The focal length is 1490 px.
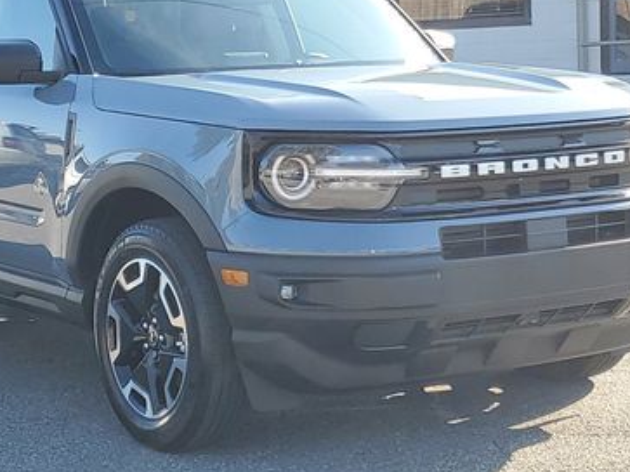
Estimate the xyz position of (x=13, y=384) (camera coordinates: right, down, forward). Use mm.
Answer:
(-1328, 653, 6520)

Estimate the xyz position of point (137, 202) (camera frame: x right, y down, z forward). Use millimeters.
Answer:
(-660, -126, 5523)

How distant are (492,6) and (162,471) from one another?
12327mm

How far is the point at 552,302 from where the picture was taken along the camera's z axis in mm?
4998

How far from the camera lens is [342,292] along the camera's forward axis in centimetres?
474

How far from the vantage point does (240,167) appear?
488 cm

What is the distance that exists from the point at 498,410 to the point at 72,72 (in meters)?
2.11

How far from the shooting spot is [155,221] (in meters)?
5.31

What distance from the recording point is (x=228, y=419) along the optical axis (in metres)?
5.21

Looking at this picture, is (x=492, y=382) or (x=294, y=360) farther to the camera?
(x=492, y=382)

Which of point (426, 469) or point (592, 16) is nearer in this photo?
point (426, 469)

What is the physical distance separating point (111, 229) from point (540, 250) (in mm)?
1701

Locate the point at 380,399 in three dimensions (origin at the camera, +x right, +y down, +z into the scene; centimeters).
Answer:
(26, 64, 582)

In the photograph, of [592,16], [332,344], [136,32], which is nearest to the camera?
[332,344]

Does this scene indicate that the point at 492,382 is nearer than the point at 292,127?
No

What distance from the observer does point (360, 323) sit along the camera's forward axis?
479 centimetres

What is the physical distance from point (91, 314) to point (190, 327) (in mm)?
749

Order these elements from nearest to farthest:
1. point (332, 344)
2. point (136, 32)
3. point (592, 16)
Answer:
point (332, 344) < point (136, 32) < point (592, 16)

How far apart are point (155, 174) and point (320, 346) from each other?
0.88 m

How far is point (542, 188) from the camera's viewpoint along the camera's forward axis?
5095 mm

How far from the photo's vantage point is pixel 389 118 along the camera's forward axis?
4.86 meters

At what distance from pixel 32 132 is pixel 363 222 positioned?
170 centimetres

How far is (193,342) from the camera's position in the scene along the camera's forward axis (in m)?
5.08
